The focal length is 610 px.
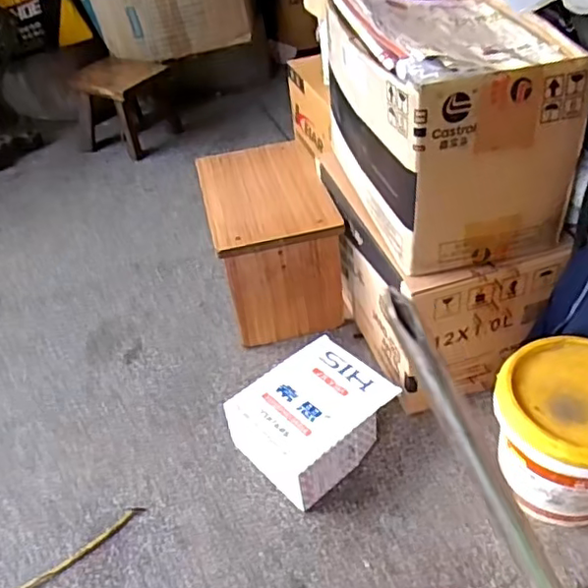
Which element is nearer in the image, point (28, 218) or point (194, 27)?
point (28, 218)

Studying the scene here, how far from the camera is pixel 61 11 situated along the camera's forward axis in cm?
158.8

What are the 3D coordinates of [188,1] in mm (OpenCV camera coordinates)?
(-264, -731, 1535)

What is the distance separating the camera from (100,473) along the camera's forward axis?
34.59 inches

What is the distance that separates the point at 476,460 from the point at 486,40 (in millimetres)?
550

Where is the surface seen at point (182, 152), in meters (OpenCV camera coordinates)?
(-0.288, -0.364, 1.586)

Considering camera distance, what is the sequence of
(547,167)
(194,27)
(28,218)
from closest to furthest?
1. (547,167)
2. (28,218)
3. (194,27)

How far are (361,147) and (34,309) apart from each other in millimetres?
709

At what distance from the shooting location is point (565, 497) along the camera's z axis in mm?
707

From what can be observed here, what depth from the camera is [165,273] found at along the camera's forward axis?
1.200m

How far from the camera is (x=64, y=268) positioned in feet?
4.046

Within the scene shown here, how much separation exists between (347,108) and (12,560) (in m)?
0.741

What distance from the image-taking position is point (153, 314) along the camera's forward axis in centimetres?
112.6

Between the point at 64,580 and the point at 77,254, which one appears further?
the point at 77,254

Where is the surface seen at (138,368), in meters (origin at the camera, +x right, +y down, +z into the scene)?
(-0.260, 0.124, 1.024)

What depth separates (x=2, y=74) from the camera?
158.7 cm

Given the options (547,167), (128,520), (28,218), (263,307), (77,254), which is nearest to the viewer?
(547,167)

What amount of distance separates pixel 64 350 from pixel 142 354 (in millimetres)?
141

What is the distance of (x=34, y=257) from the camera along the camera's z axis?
1.284 meters

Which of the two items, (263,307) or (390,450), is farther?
(263,307)

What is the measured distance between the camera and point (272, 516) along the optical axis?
2.632ft

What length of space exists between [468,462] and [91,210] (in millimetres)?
991

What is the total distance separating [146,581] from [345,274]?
0.534 m
